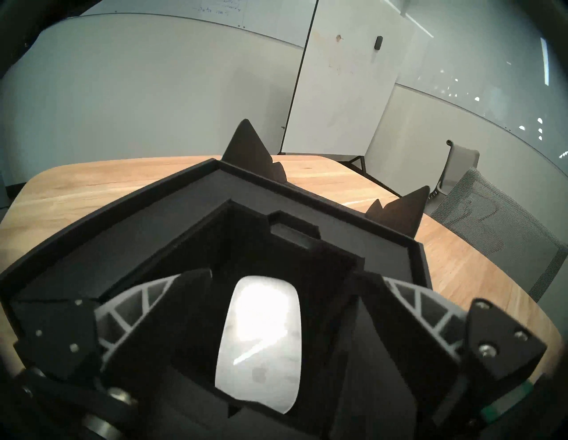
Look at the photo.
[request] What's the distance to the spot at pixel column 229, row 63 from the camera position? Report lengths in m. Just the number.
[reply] 1.505
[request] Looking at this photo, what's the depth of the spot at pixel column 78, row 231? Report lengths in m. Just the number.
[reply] 0.113
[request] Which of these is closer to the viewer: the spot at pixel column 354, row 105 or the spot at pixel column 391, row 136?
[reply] spot at pixel column 354, row 105
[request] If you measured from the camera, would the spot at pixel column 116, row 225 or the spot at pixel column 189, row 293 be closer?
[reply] spot at pixel column 189, row 293
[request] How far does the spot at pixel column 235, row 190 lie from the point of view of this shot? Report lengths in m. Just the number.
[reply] 0.208
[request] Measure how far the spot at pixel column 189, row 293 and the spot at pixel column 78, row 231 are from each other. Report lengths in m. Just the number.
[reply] 0.092
